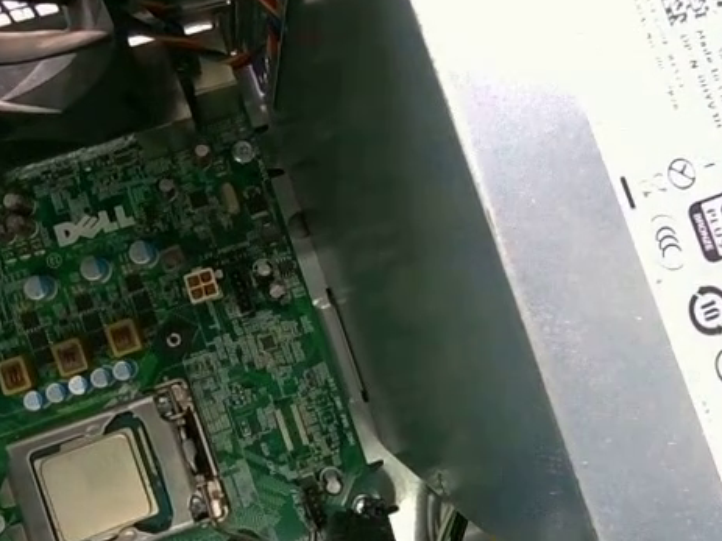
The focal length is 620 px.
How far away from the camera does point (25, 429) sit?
0.653 ft

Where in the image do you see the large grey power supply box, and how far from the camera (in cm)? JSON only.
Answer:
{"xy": [571, 208], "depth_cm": 8.7}

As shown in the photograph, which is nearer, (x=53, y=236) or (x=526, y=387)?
(x=526, y=387)

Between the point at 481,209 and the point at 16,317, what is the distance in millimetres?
179

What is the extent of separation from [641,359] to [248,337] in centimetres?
15.2

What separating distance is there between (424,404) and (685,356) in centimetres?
7.2

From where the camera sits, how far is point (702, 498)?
86 mm

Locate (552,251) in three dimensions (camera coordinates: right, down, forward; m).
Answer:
(0.026, -0.003, 0.086)

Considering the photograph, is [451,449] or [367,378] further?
[367,378]

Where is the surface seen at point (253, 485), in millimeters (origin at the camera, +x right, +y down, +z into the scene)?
(-38, 75, 212)

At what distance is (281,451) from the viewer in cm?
21.5

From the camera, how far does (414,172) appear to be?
0.11 m

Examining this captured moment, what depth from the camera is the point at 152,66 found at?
0.19 metres

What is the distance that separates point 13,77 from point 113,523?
141 millimetres

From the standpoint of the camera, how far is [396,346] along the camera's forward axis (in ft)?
0.53

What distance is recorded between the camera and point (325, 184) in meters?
0.18

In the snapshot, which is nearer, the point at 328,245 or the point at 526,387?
the point at 526,387

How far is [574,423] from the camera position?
0.276ft
